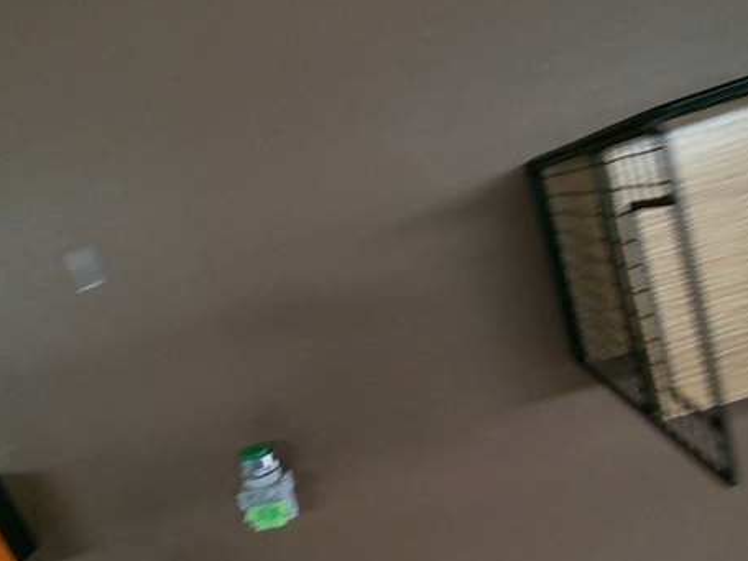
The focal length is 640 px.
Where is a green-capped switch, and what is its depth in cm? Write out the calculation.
Location: (263, 487)
Edges: (258, 444), (271, 529)
Size in pixels = sqrt((271 - 258)**2 + (529 - 444)**2) = 86 px
Real size ~ 6.9 cm
Distance from the camera = focal length * real size / size in pixels = 640 * 6.9 / 86 = 51.3 cm
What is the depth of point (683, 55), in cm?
45.3
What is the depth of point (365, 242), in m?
0.486
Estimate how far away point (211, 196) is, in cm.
47.8
